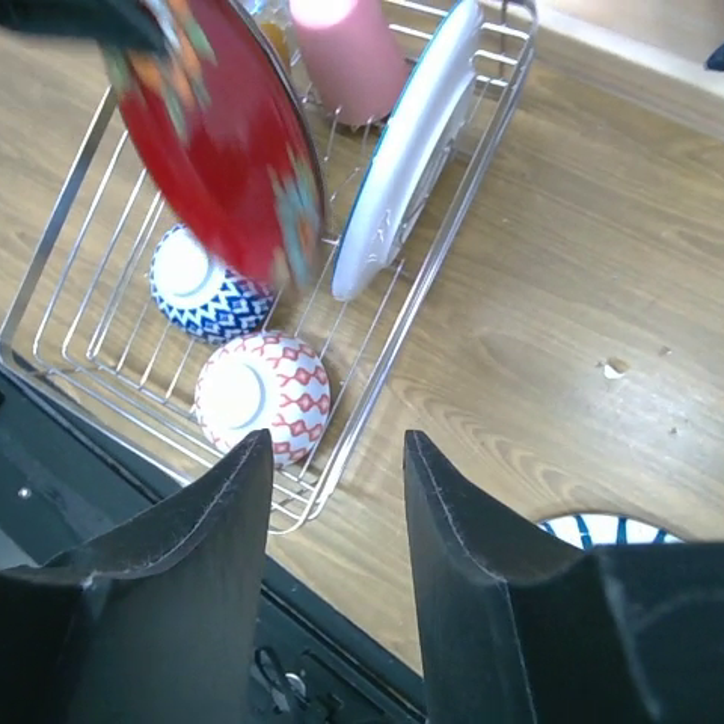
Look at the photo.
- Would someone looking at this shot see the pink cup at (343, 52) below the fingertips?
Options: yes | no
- no
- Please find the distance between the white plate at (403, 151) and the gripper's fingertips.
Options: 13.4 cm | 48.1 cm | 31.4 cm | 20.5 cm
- 20.5 cm
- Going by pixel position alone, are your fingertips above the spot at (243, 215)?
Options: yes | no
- no
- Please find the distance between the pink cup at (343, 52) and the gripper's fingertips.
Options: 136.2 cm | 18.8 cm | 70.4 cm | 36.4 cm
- 36.4 cm
